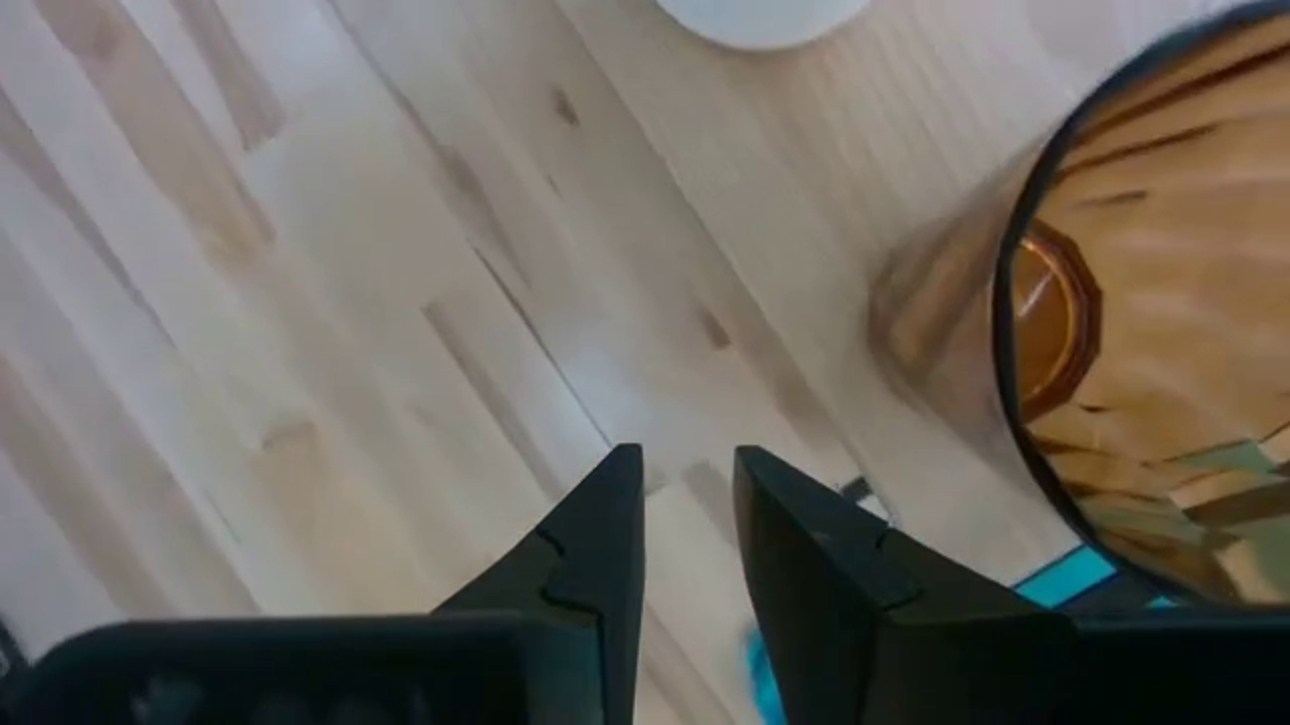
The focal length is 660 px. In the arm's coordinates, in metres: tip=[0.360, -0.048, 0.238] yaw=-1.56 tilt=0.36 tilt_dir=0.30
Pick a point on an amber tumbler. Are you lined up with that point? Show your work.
Amber tumbler: pixel (1081, 319)
Where the gripper would land: (711, 388)
Error right in the picture ~ 0.112 m
Error up in the picture ~ 0.030 m
Picture right, in the arm's axes = (cos(yaw), sin(yaw)) = (cos(-1.56), sin(-1.56)) = (0.011, -1.000)
Picture up, in the arm's axes = (-sin(yaw), cos(yaw)) = (1.000, 0.011)
Move = error right * picture right + error up * picture up = 0.112 * (0.011, -1.000) + 0.030 * (1.000, 0.011) = (0.031, -0.112) m
New position = tip + move = (0.360, -0.048) + (0.031, -0.112) = (0.391, -0.160) m
Distance to move = sqrt(0.031**2 + (-0.112)**2) = 0.116 m
Lined up (within 0.02 m)? 0.116 >= 0.02, so no
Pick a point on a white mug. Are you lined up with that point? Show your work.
White mug: pixel (732, 31)
Where the gripper would land: (711, 388)
Error right in the picture ~ 0.007 m
Error up in the picture ~ 0.119 m
Picture right, in the arm's axes = (cos(yaw), sin(yaw)) = (cos(-1.56), sin(-1.56)) = (0.011, -1.000)
Picture up, in the arm's axes = (-sin(yaw), cos(yaw)) = (1.000, 0.011)
Move = error right * picture right + error up * picture up = 0.007 * (0.011, -1.000) + 0.119 * (1.000, 0.011) = (0.119, -0.006) m
New position = tip + move = (0.360, -0.048) + (0.119, -0.006) = (0.479, -0.054) m
Distance to move = sqrt(0.119**2 + (-0.006)**2) = 0.119 m
Lined up (within 0.02 m)? 0.119 >= 0.02, so no
